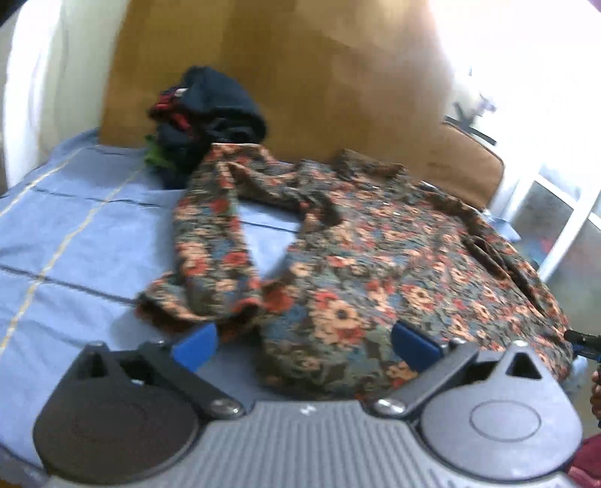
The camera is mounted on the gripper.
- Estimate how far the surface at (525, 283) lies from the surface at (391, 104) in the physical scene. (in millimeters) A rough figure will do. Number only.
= 476
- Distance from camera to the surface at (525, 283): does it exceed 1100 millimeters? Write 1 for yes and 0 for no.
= 0
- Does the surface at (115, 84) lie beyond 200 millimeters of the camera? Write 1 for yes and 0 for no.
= 1
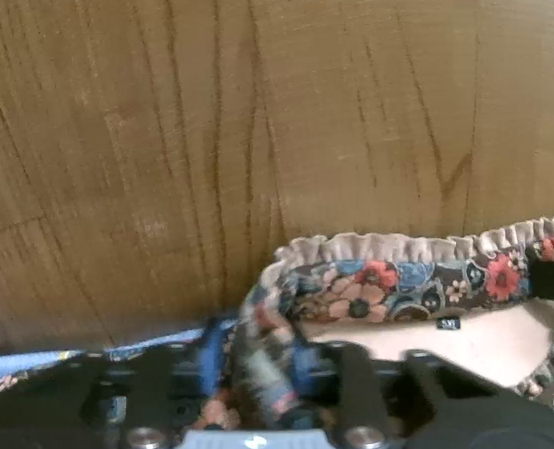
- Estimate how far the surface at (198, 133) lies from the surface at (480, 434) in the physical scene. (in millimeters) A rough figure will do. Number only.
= 122
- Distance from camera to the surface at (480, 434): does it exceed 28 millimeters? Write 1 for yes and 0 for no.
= 1
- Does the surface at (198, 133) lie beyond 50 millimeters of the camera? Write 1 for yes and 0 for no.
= 1
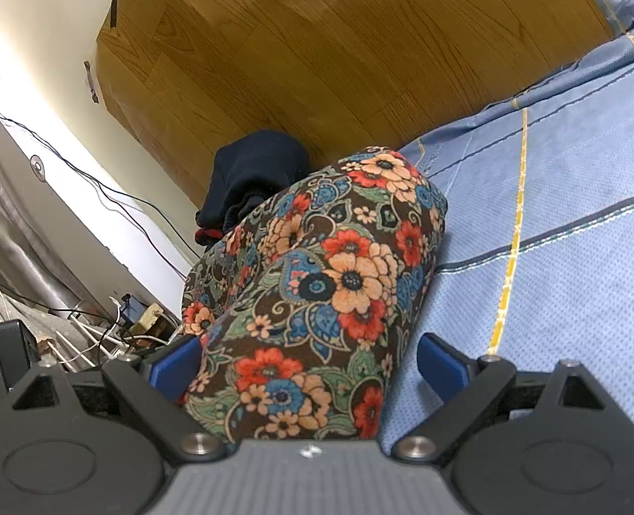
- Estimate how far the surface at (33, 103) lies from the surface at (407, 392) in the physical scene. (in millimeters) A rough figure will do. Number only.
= 1088
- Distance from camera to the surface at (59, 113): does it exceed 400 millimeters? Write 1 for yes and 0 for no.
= 1
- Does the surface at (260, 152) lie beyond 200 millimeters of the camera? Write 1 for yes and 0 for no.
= 1
